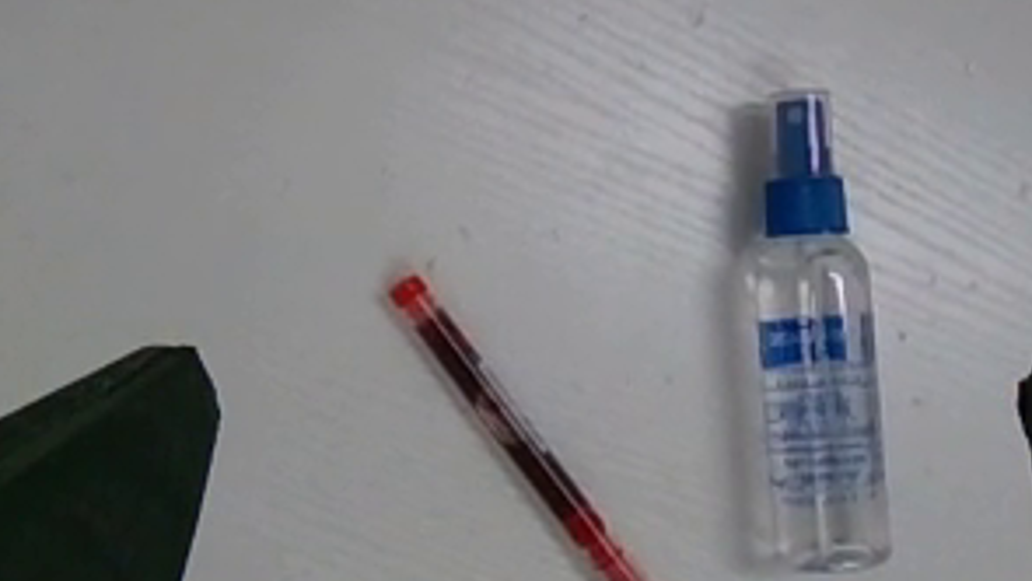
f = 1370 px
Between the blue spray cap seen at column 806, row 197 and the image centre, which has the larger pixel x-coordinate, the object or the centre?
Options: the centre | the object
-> the object
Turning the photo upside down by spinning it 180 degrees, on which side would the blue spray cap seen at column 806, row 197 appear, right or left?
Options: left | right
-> left
